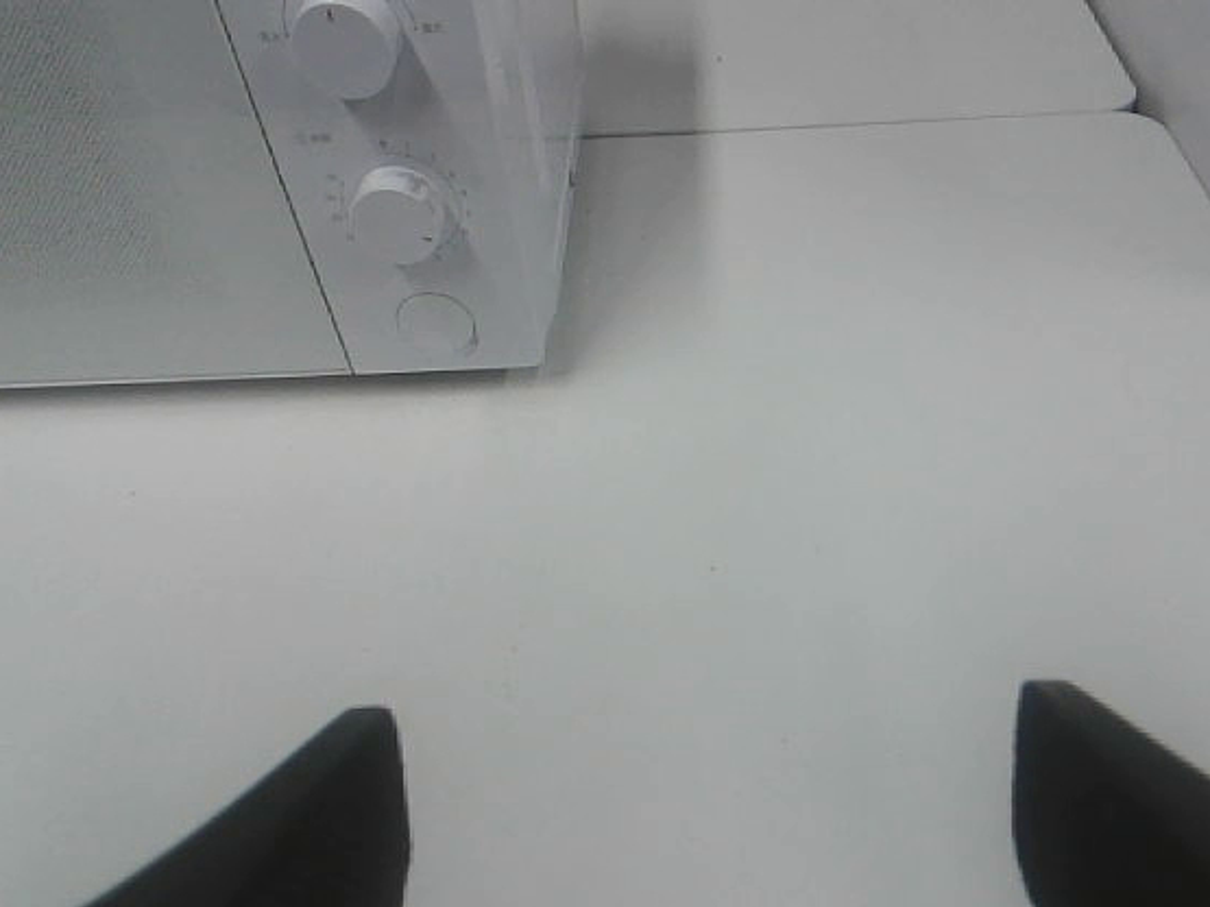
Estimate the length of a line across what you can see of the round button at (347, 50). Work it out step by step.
Actual span ≈ 3.8 cm
Edges: (293, 50), (400, 50)
Span in pixels = 400 - 293 = 107 px
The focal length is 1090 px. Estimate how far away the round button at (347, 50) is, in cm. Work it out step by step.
Distance = focal length · actual span / span in pixels = 1090 · 3.8 / 107 = 38.7 cm
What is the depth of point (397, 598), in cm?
45.0
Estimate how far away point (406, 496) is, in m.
0.491
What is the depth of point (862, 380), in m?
0.534
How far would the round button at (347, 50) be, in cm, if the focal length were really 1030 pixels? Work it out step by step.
Distance = focal length · actual span / span in pixels = 1030 · 3.8 / 107 = 36.6 cm
